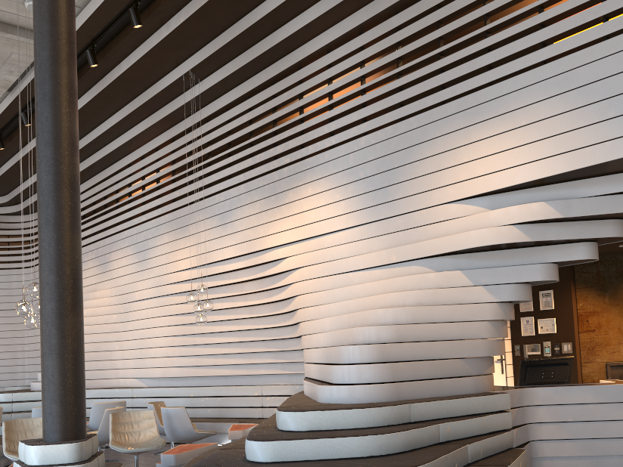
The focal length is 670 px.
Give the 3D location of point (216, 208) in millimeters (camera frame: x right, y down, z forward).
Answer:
(-1477, -373, 10499)

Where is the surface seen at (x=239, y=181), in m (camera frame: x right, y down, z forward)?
(-1.07, -0.76, 10.07)

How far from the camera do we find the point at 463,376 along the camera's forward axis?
6.60m

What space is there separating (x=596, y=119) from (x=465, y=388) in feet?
8.80

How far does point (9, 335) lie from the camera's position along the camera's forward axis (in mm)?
16941

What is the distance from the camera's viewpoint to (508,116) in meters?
6.58

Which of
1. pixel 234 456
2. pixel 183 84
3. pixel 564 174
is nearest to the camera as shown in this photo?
pixel 234 456

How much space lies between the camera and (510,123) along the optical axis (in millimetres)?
6550

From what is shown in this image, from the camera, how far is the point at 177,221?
11429 millimetres

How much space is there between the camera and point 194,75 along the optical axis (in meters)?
10.3

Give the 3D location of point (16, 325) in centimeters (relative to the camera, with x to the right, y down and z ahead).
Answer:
(-759, 236, 1700)

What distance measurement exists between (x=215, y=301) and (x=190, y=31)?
159 inches

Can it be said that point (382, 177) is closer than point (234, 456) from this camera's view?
No

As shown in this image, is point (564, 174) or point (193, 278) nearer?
point (564, 174)

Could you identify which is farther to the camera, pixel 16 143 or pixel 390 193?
pixel 16 143

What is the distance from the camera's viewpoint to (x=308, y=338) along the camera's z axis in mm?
8334

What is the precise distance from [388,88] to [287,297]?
3119 millimetres

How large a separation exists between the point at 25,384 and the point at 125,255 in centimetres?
632

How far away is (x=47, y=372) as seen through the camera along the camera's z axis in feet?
19.0

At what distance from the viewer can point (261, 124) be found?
985 centimetres

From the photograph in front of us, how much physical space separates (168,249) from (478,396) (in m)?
6.96

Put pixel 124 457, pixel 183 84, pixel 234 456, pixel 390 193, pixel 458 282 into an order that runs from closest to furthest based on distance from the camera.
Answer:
pixel 234 456, pixel 458 282, pixel 390 193, pixel 124 457, pixel 183 84

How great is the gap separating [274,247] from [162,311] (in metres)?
3.34
